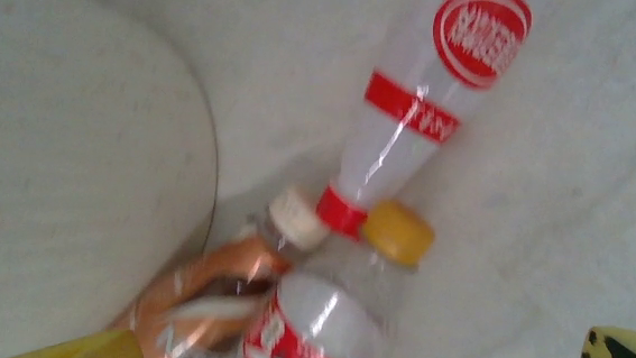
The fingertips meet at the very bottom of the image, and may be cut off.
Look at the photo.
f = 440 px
### Quick check: fingertips to the red round label near (482, 24), along the approach axis, how far (cm)? Tell me briefly.
10.8 cm.

### Which way and how far, horizontally and vertically, to line the fingers up with the red round label near (482, 24) (cm)? Tell me briefly.
Translate 4.7 cm to the right and 5.4 cm up.

### Report the distance the white-labelled bottle near (450, 48) lies ahead of the fingertips along the gripper's heading. Use cm. Tell me briefly.
10.7 cm in the pointing direction.

### Is the gripper going to be short of the yellow cap near (395, 229) even after moving 20 cm in the direction it points?
no

### State the lateral offset of the yellow cap near (395, 229) with respect to the gripper tips. Use cm. Tell me briefly.
1.5 cm to the right, roughly.

### Is the tool tip left of the white-labelled bottle near (450, 48)?
yes

